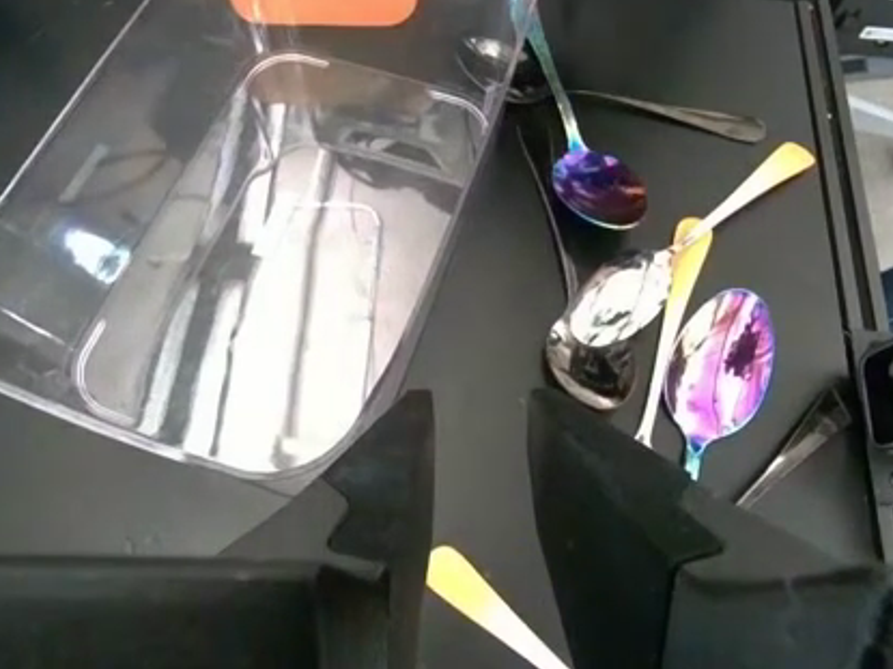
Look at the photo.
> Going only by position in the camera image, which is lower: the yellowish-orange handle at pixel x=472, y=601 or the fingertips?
the yellowish-orange handle at pixel x=472, y=601
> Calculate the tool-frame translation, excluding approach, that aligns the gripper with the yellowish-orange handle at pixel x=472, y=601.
right: 0.014 meters, then down: 0.163 meters
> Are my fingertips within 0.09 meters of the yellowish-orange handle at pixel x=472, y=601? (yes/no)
no
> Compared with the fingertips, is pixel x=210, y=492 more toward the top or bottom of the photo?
bottom
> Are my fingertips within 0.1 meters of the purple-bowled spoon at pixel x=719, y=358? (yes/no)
no
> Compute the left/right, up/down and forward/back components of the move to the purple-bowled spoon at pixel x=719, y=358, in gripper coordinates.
right: 0.124 meters, then down: 0.075 meters, then forward: 0.182 meters
